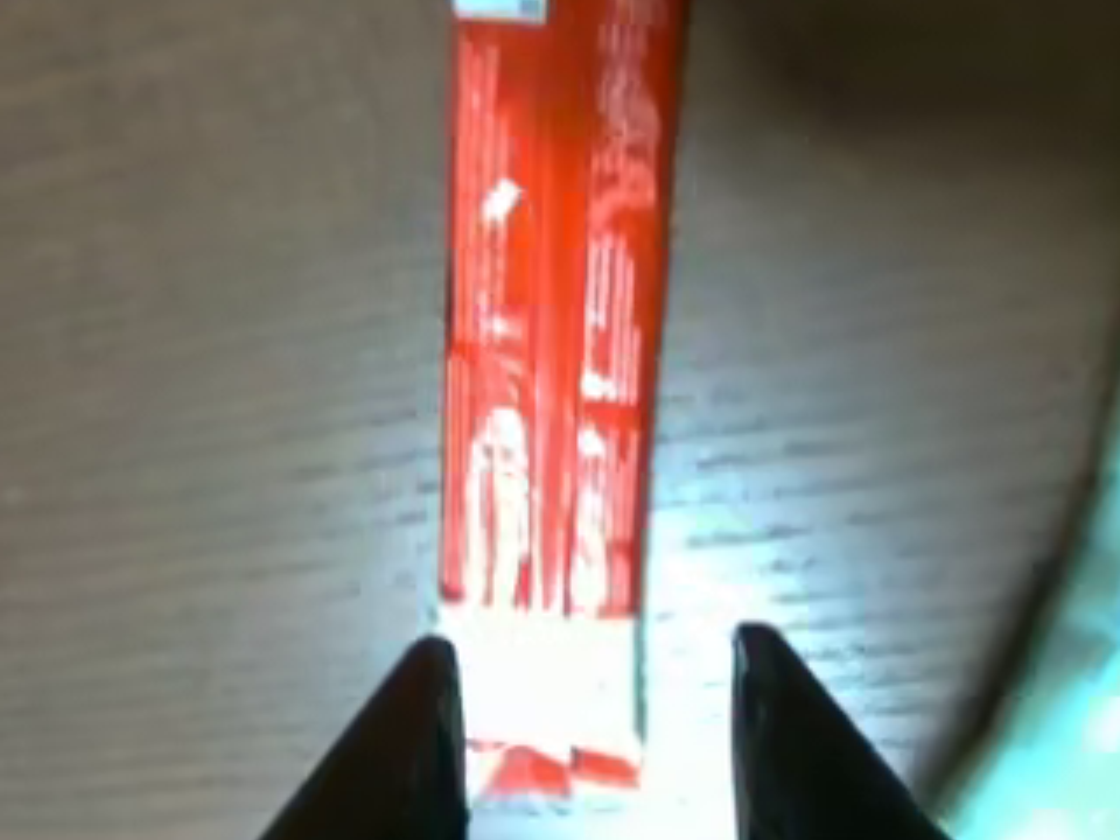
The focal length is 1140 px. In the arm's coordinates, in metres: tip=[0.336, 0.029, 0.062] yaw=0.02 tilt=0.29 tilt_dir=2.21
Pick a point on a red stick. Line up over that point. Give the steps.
Red stick: at (558, 215)
Spot straight below the gripper: (660, 458)
Offset right in the image ≈ -0.014 m
Offset up in the image ≈ 0.036 m
Image right, in the arm's axes = (cos(yaw), sin(yaw)) = (cos(0.02), sin(0.02)) = (1.000, 0.020)
Image up, in the arm's axes = (-sin(yaw), cos(yaw)) = (-0.020, 1.000)
Move = offset right × image right + offset up × image up = -0.014 × (1.000, 0.020) + 0.036 × (-0.020, 1.000) = (-0.015, 0.036) m
Goal = tip + move = (0.336, 0.029) + (-0.015, 0.036) = (0.321, 0.065) m
Length of the move = √((-0.015)² + 0.036²) = 0.039 m
Already lined up (within 0.02 m)? 0.039 ≥ 0.02, so no
